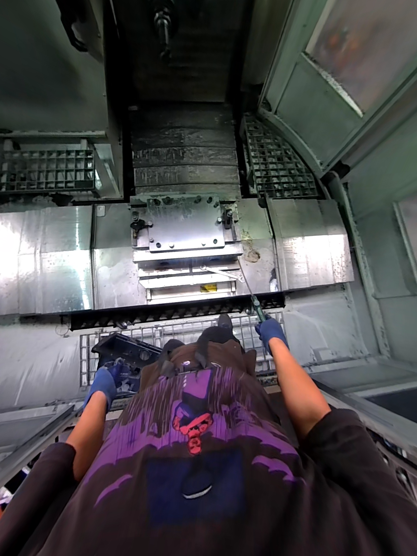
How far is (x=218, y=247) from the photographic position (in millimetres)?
1033

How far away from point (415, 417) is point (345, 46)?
2939 mm

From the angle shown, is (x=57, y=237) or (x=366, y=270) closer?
(x=57, y=237)

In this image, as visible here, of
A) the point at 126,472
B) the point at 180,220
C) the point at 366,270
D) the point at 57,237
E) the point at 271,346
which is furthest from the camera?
the point at 366,270

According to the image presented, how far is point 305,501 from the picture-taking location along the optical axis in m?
0.17

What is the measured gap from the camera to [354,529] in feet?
0.53

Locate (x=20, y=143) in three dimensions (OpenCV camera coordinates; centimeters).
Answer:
(-141.0, -100.3, 145.9)

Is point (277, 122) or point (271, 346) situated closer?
point (271, 346)

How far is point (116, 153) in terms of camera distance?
1.69 meters

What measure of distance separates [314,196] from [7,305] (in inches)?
90.51

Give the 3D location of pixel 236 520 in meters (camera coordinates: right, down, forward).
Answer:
(0.023, 0.203, 0.163)

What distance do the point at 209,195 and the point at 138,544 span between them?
113.6 cm

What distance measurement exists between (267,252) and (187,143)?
1.23 meters

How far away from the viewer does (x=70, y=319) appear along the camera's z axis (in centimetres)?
151.6

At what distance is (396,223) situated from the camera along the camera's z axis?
48.76 inches

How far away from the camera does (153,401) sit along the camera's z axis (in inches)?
12.14

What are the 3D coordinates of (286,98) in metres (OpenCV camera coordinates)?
(0.588, -1.352, 1.472)

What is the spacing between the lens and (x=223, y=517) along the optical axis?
165 mm

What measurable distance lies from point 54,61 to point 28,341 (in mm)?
2075

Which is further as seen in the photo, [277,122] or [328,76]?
[277,122]

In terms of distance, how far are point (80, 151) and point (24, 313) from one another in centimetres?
120.3

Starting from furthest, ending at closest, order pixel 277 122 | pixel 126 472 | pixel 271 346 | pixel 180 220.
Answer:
pixel 277 122, pixel 180 220, pixel 271 346, pixel 126 472

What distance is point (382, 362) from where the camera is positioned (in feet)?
4.16
